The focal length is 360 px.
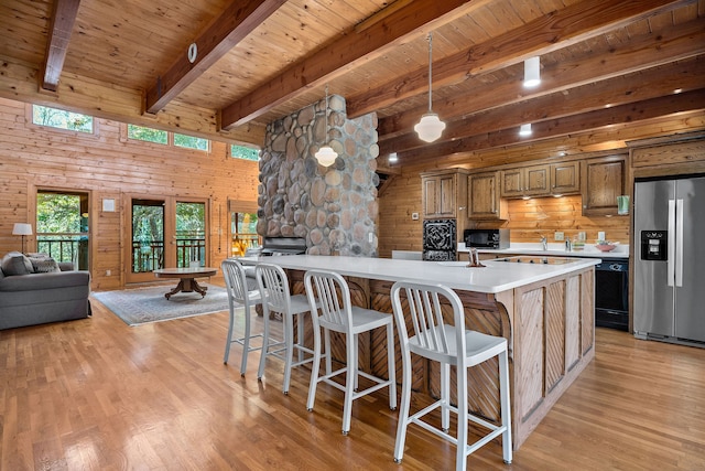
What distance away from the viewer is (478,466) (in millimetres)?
1799

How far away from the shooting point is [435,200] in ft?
21.0

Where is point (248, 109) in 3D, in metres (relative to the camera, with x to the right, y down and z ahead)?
(-1.25, -1.50, 4.31)

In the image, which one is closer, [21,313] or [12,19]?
[12,19]

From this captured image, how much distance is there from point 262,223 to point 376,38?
3.27 metres

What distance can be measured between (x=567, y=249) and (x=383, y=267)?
3.92 meters

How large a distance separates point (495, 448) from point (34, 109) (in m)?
8.67

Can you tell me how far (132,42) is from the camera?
10.5ft

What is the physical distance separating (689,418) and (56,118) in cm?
948

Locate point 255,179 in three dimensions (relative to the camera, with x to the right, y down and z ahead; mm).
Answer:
(-2616, -1507, 9656)

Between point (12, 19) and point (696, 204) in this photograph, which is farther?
point (696, 204)

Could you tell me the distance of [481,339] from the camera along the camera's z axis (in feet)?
6.20

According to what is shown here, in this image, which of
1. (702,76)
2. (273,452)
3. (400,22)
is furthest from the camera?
(702,76)

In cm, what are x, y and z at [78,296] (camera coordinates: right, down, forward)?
(-360, 80, 473)

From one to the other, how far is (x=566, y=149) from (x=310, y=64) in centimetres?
419

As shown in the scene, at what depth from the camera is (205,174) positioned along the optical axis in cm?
874

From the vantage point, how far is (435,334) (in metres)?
1.70

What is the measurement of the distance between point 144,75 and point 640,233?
5.62 meters

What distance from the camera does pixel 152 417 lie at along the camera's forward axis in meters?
2.26

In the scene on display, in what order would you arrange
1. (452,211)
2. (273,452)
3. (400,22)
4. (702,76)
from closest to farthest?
(273,452)
(400,22)
(702,76)
(452,211)

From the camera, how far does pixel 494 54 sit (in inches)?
114

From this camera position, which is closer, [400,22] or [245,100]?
[400,22]

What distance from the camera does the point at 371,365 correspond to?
2.79 m
